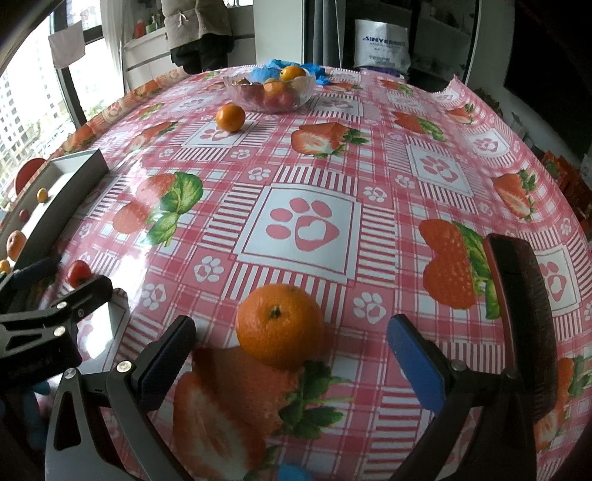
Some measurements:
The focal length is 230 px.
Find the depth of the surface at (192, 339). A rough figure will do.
104 millimetres

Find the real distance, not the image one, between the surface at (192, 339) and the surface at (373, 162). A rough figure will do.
206 millimetres

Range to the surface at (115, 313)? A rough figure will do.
115 millimetres

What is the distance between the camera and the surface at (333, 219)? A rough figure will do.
155 millimetres

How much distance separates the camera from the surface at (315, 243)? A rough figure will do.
143 millimetres

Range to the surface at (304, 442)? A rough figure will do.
80 millimetres

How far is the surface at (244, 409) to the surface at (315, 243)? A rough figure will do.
105 millimetres

